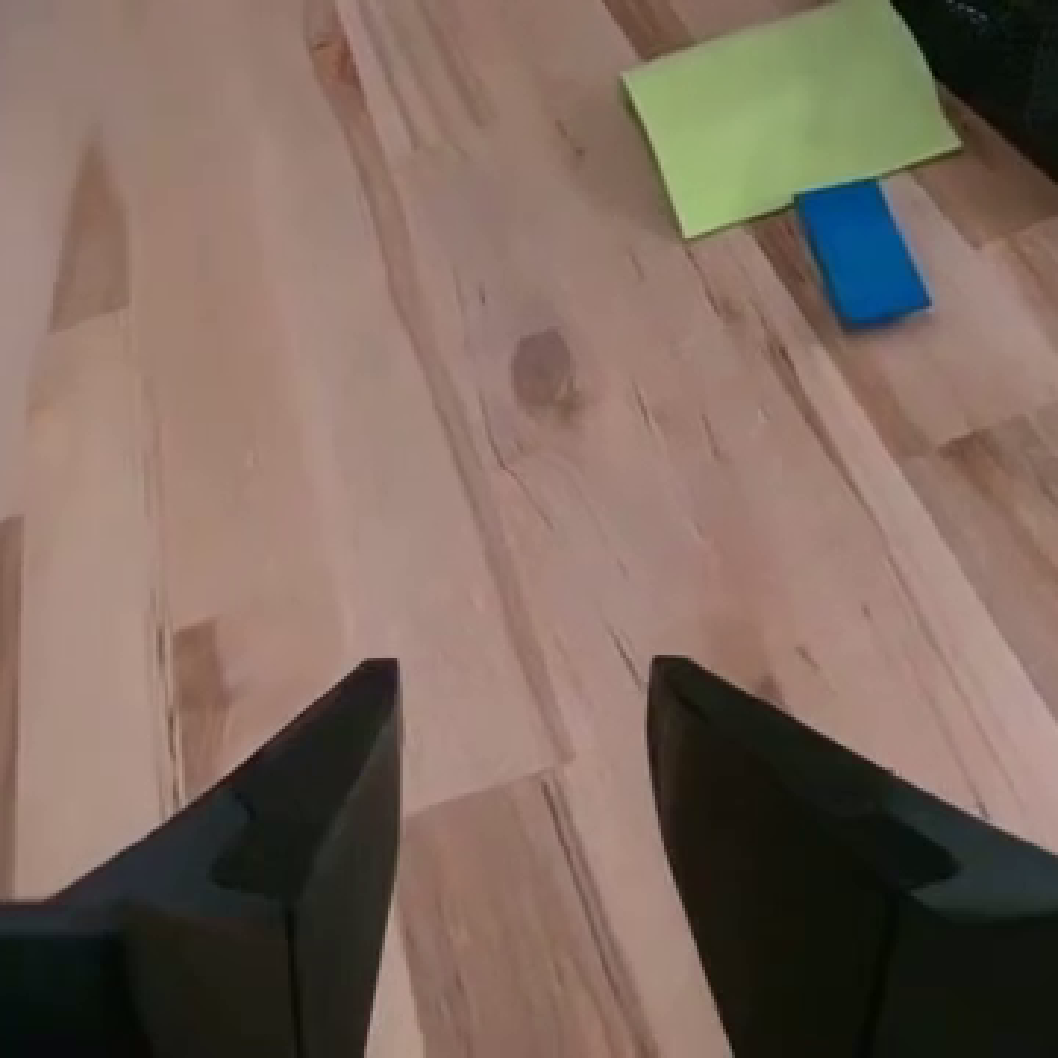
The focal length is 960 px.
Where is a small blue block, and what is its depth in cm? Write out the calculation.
Position in the image: (871, 274)
Endpoints: (822, 268), (900, 234)
Size in the image = √((900 - 822)² + (268 - 234)²) = 85 px
True size ≈ 2.1 cm
Distance from the camera = focal length × true size / size in the image = 960 × 2.1 / 85 = 23.7 cm
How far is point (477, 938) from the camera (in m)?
0.186
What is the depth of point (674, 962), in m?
0.175
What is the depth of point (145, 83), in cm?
37.9
